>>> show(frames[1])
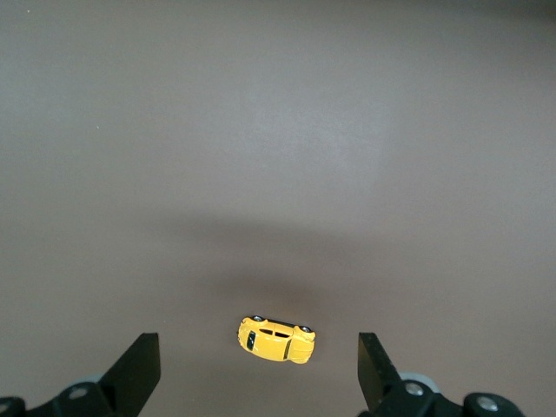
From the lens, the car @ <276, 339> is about 44.0 centimetres away.
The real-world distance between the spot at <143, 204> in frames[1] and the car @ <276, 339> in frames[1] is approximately 25.5 centimetres.
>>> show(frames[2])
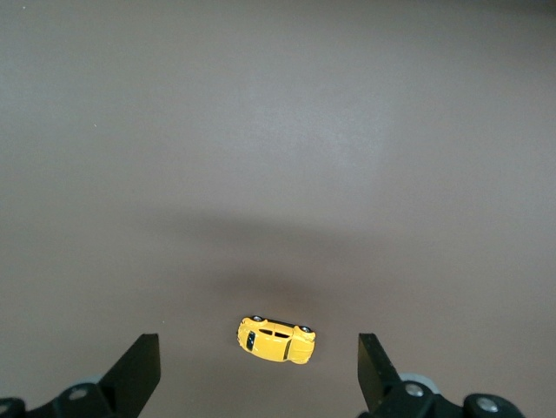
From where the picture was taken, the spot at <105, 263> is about 46.8 centimetres away.
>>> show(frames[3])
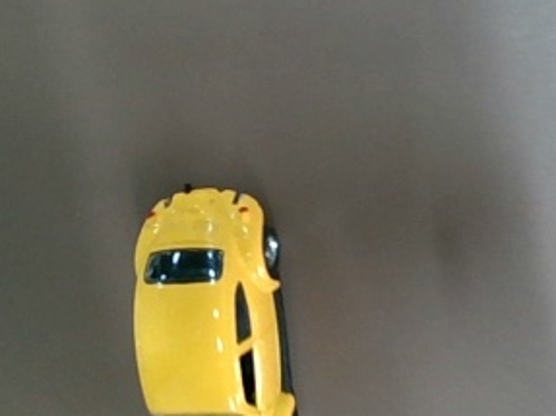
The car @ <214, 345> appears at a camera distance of 23.8 centimetres.
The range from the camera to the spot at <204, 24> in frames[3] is 25.4 centimetres.
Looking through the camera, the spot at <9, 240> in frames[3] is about 29.2 centimetres away.
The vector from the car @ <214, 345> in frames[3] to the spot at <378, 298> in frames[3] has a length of 5.8 centimetres.
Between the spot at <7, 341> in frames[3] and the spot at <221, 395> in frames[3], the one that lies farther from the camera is the spot at <7, 341> in frames[3].
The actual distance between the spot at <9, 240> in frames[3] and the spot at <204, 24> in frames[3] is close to 11.1 centimetres.
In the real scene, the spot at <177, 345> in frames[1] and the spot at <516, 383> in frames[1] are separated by 48.3 centimetres, point to point.
